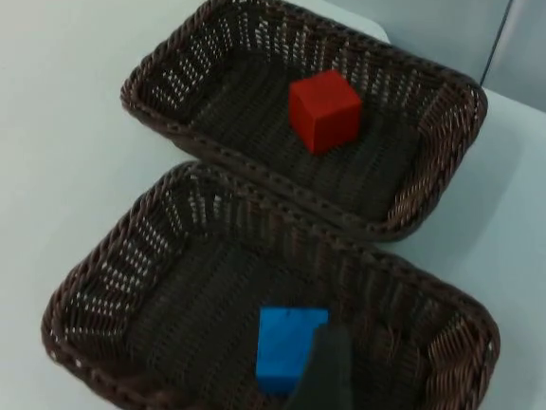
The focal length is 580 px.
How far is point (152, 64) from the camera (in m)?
0.52
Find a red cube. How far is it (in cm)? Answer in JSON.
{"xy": [324, 109], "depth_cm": 49.5}
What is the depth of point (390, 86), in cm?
54.9
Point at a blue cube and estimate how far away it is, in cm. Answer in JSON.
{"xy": [285, 347], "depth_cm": 39.9}
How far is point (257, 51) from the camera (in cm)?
60.0
